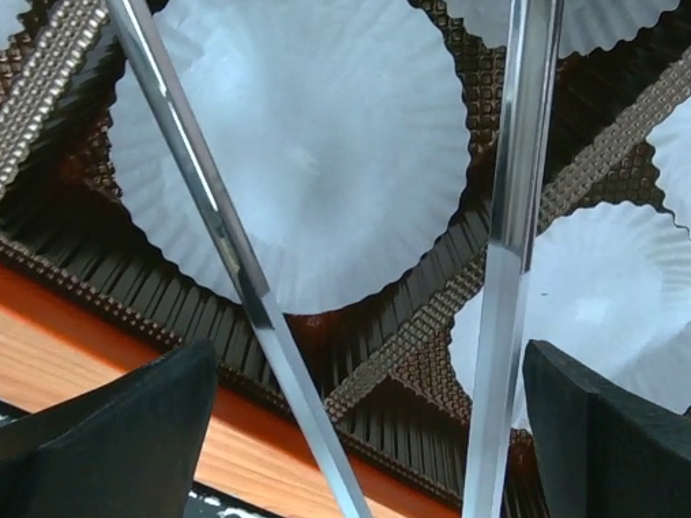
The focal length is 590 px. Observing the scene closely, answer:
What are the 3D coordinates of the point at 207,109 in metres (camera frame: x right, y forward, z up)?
(-0.036, 0.161, 0.040)

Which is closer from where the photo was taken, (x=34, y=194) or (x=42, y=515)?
(x=42, y=515)

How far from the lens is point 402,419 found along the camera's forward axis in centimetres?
20.2

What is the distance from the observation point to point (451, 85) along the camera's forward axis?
0.506ft

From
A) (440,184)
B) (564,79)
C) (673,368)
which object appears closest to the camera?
(564,79)

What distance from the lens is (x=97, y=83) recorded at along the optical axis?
14.4 centimetres

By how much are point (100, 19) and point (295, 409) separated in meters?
0.103

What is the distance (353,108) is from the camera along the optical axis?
160 mm

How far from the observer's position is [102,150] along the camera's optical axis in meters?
0.168

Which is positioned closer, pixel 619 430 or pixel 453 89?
pixel 619 430

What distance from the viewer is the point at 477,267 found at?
0.155 meters

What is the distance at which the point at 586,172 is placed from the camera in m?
0.137

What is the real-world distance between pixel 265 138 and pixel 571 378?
0.103m

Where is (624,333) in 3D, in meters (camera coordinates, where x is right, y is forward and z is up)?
(0.097, 0.195, -0.026)

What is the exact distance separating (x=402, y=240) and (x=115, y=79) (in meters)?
0.086

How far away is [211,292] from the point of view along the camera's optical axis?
7.02 inches

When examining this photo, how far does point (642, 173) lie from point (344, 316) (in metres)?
0.099

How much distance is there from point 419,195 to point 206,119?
0.062m

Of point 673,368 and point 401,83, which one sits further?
point 673,368

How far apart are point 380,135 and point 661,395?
131 millimetres

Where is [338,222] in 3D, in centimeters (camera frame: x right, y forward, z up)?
(-0.2, 17.6, 1.1)

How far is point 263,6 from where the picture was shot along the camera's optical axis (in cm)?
14.4

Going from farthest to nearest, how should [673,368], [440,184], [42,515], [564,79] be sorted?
[673,368] → [440,184] → [564,79] → [42,515]
